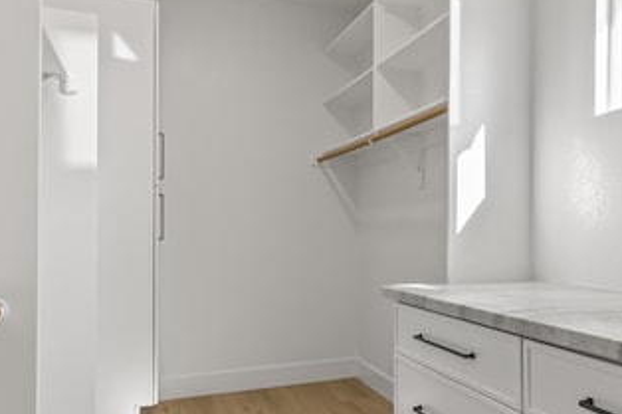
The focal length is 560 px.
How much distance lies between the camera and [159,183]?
3485 millimetres

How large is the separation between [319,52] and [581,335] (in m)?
3.17

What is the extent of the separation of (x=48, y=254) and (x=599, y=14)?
83.2 inches

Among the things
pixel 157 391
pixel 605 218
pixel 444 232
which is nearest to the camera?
pixel 605 218

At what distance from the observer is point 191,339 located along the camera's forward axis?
137 inches

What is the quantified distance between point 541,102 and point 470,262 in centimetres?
66

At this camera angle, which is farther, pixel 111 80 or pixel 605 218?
pixel 111 80

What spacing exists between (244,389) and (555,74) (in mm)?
2573

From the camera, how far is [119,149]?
3.01 metres

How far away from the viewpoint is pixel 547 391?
1052 mm

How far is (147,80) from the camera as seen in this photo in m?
3.06

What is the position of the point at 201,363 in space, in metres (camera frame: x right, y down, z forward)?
(-0.63, 0.95, 3.49)

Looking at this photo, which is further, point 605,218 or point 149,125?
point 149,125

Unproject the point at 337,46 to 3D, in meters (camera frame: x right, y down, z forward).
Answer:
(0.20, -1.01, 3.67)

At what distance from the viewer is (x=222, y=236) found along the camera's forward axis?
11.8 ft

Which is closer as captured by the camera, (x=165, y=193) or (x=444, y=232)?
(x=444, y=232)

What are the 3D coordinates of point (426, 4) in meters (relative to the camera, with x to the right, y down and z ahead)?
(0.62, -1.05, 2.95)

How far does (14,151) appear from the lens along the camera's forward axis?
1080mm

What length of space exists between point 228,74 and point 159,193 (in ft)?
2.77

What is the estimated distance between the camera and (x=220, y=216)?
3.61m

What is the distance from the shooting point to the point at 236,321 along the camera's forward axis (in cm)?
356

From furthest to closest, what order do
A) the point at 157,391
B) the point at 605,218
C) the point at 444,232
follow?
1. the point at 157,391
2. the point at 444,232
3. the point at 605,218

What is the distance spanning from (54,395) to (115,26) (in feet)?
5.80
